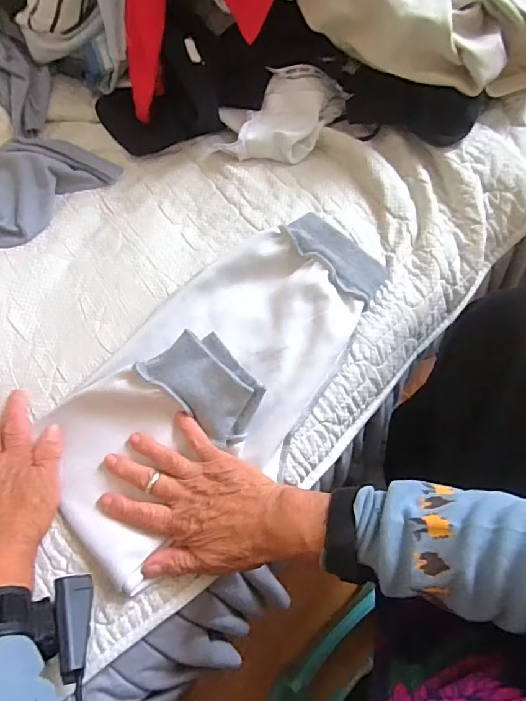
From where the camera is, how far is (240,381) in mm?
434

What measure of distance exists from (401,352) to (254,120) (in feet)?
1.084

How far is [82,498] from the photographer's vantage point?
431mm

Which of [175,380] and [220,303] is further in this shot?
[220,303]

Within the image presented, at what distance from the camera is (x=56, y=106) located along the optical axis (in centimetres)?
60.5

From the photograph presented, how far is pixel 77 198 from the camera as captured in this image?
56.0cm

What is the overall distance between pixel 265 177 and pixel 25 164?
0.278 meters

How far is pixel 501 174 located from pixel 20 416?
0.578 m

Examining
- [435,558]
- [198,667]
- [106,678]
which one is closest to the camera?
[435,558]

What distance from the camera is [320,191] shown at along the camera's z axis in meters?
0.557

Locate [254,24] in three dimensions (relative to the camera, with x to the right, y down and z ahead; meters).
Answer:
(-0.010, -0.351, 0.508)

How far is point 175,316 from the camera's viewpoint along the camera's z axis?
49.0 cm

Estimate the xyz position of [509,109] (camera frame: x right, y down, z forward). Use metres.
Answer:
(0.297, -0.290, 0.567)

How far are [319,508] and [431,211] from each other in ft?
1.137

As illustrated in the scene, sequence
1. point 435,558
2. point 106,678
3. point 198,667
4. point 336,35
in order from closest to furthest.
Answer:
point 435,558 → point 106,678 → point 198,667 → point 336,35

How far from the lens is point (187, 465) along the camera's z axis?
42.1 cm

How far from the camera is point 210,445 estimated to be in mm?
426

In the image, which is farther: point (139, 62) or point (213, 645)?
point (139, 62)

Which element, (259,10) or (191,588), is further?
(259,10)

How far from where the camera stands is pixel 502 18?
0.506m

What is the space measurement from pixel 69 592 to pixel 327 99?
0.595 m

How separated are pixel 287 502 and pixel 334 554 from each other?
0.057 m

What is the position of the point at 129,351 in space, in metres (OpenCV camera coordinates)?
(-0.135, 0.001, 0.479)
